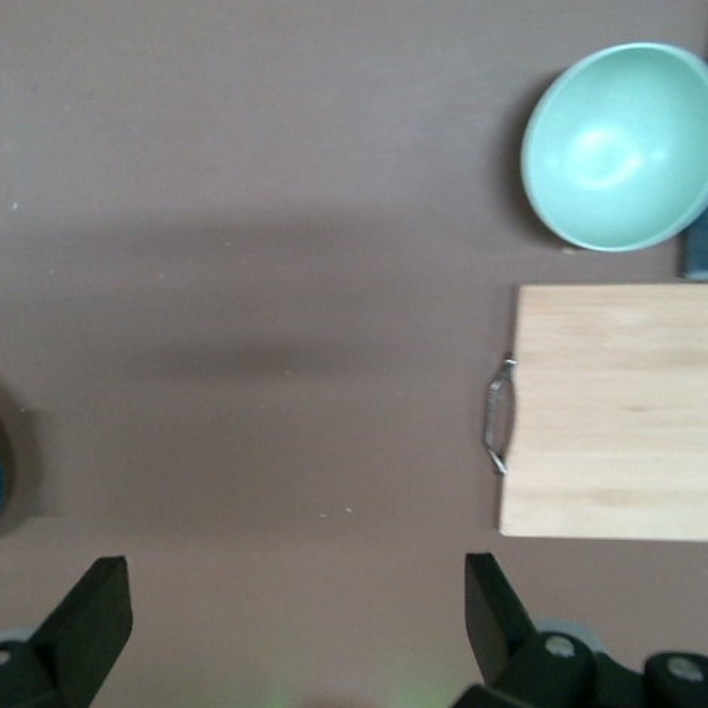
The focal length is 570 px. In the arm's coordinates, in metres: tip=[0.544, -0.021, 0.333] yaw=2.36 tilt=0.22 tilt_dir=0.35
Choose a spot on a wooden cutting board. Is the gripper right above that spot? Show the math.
Wooden cutting board: pixel (655, 428)
Spot straight below the gripper: (356, 303)
Error right in the picture: about 0.259 m
Error up in the picture: about -0.106 m
Picture right, in the arm's axes = (cos(yaw), sin(yaw)) = (cos(2.36), sin(2.36)) = (-0.710, 0.704)
Picture up, in the arm's axes = (-sin(yaw), cos(yaw)) = (-0.704, -0.710)
Move = error right * picture right + error up * picture up = 0.259 * (-0.710, 0.704) + (-0.106) * (-0.704, -0.710) = (-0.109, 0.258) m
Goal = tip + move = (0.544, -0.021) + (-0.109, 0.258) = (0.435, 0.237) m
Distance to move = sqrt((-0.109)^2 + 0.258^2) = 0.280 m
Lined up (within 0.02 m)? 0.280 >= 0.02, so no
